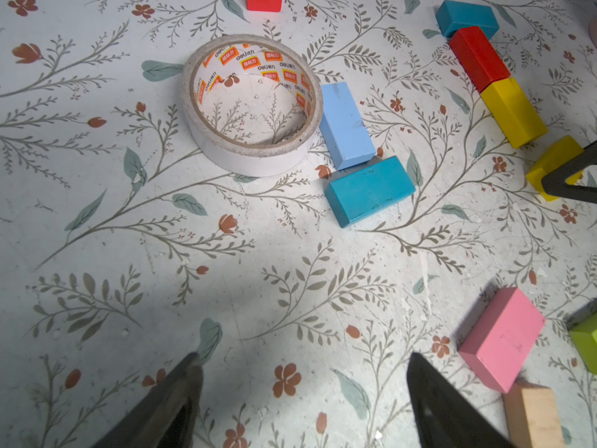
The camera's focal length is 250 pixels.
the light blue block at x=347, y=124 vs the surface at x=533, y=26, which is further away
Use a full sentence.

Between the light blue block at x=347, y=124 and the surface at x=533, y=26, the more distant from the lens is the surface at x=533, y=26.

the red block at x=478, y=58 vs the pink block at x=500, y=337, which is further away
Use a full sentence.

Between the red block at x=478, y=58 and the pink block at x=500, y=337, the more distant from the lens is the red block.

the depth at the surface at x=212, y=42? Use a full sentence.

In this image, the depth of the surface at x=212, y=42 is roughly 16.9 cm.

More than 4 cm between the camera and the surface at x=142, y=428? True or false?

True

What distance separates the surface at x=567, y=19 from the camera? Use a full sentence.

The distance between the lens and the surface at x=567, y=19 is 31.6 cm.

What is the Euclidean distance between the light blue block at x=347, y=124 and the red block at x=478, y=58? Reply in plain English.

Straight-line distance, the light blue block at x=347, y=124 to the red block at x=478, y=58: 16.6 cm.

